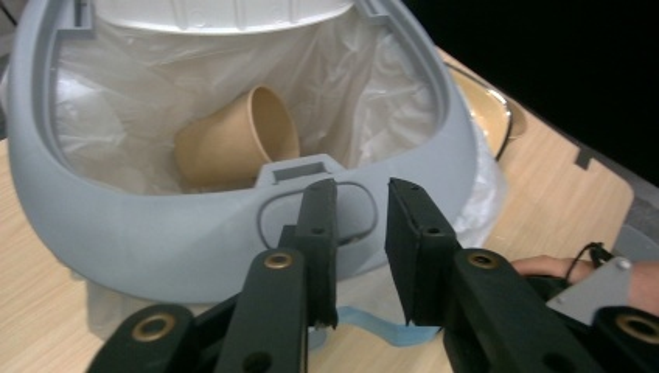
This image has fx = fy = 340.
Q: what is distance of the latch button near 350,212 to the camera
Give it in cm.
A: 10.8 centimetres.
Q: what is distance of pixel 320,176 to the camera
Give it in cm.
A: 11.9 centimetres.
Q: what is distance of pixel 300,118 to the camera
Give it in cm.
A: 30.7 centimetres.
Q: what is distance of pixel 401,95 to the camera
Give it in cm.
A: 20.4 centimetres.
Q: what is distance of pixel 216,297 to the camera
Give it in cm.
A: 10.1 centimetres.
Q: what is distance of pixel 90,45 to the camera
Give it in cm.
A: 17.0 centimetres.
